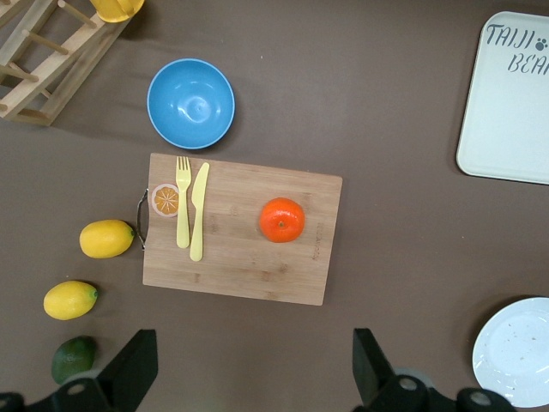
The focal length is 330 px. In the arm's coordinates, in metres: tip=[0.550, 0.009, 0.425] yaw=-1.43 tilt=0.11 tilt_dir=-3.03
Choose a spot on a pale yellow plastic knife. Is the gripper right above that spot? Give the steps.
Pale yellow plastic knife: at (199, 189)
Spot straight below the gripper: (271, 199)
Error right in the picture: about -0.124 m
Error up in the picture: about 0.017 m
Picture right, in the arm's axes = (cos(yaw), sin(yaw)) = (cos(-1.43), sin(-1.43)) = (0.140, -0.990)
Picture up, in the arm's axes = (-sin(yaw), cos(yaw)) = (0.990, 0.140)
Move = error right * picture right + error up * picture up = -0.124 * (0.140, -0.990) + 0.017 * (0.990, 0.140) = (-0.001, 0.125) m
New position = tip + move = (0.550, 0.009) + (-0.001, 0.125) = (0.549, 0.134) m
Distance to move = sqrt((-0.001)^2 + 0.125^2) = 0.125 m
Lined up (within 0.02 m)? 0.125 >= 0.02, so no
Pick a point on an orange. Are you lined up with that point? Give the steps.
Orange: at (283, 216)
Spot straight below the gripper: (271, 199)
Error right in the picture: about 0.019 m
Error up in the picture: about -0.022 m
Picture right, in the arm's axes = (cos(yaw), sin(yaw)) = (cos(-1.43), sin(-1.43)) = (0.140, -0.990)
Picture up, in the arm's axes = (-sin(yaw), cos(yaw)) = (0.990, 0.140)
Move = error right * picture right + error up * picture up = 0.019 * (0.140, -0.990) + (-0.022) * (0.990, 0.140) = (-0.019, -0.022) m
New position = tip + move = (0.550, 0.009) + (-0.019, -0.022) = (0.531, -0.013) m
Distance to move = sqrt((-0.019)^2 + (-0.022)^2) = 0.029 m
Lined up (within 0.02 m)? 0.029 >= 0.02, so no
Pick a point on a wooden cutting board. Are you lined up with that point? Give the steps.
Wooden cutting board: at (244, 265)
Spot straight below the gripper: (271, 199)
Error right in the picture: about -0.051 m
Error up in the picture: about -0.122 m
Picture right, in the arm's axes = (cos(yaw), sin(yaw)) = (cos(-1.43), sin(-1.43)) = (0.140, -0.990)
Picture up, in the arm's axes = (-sin(yaw), cos(yaw)) = (0.990, 0.140)
Move = error right * picture right + error up * picture up = -0.051 * (0.140, -0.990) + (-0.122) * (0.990, 0.140) = (-0.128, 0.033) m
New position = tip + move = (0.550, 0.009) + (-0.128, 0.033) = (0.422, 0.042) m
Distance to move = sqrt((-0.128)^2 + 0.033^2) = 0.132 m
Lined up (within 0.02 m)? 0.132 >= 0.02, so no
